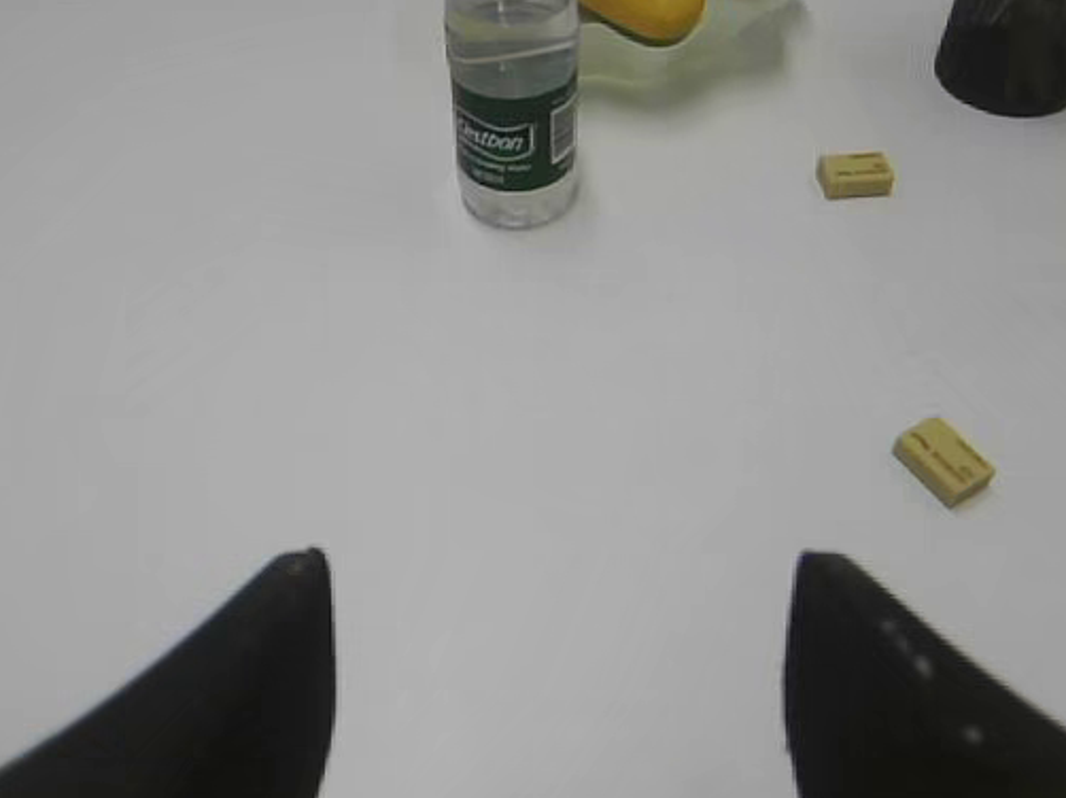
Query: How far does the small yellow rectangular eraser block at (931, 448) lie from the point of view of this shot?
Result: around 0.409 m
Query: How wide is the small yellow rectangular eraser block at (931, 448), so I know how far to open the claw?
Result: around 0.032 m
